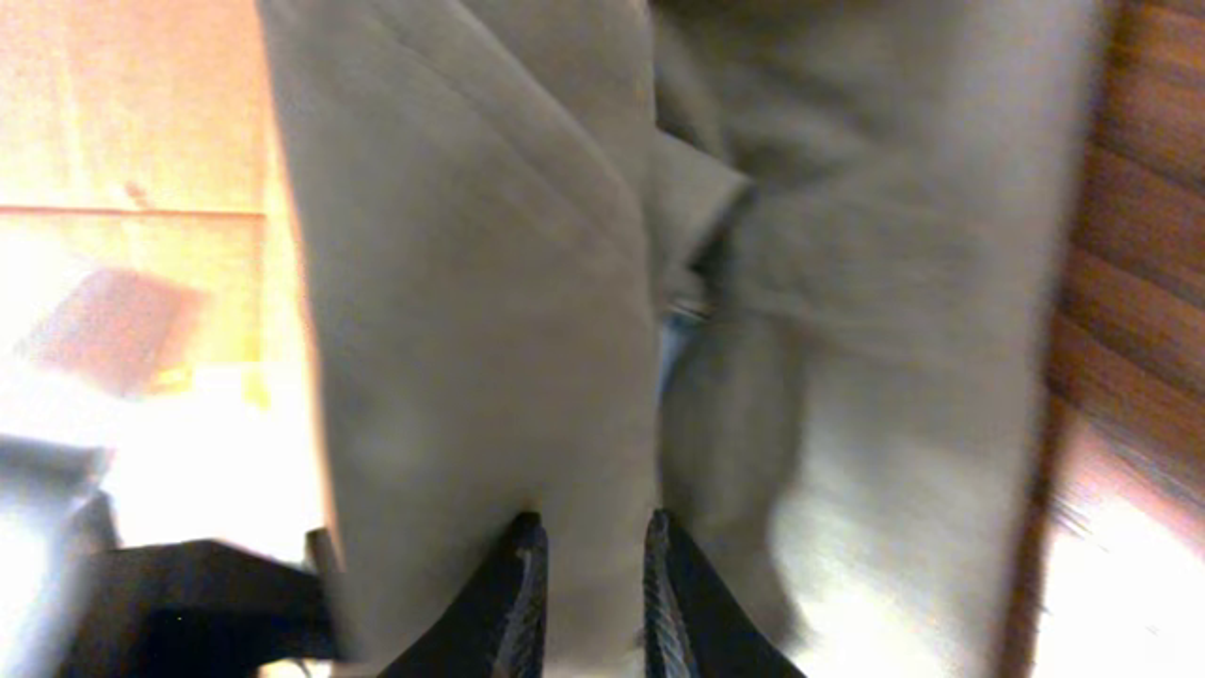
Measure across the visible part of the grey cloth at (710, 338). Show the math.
Physical size ~ 11.5 cm
Endpoints: (319, 338), (1038, 338)
Size in pixels = 1038 - 319 = 719 px
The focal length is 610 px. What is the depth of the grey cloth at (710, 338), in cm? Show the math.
Distance = focal length * physical size / size in pixels = 610 * 11.5 / 719 = 9.8 cm
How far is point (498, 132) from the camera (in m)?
0.090
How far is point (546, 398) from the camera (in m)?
0.101
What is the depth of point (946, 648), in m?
0.114
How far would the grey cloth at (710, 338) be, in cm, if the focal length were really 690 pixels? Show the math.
Distance = focal length * physical size / size in pixels = 690 * 11.5 / 719 = 11.0 cm
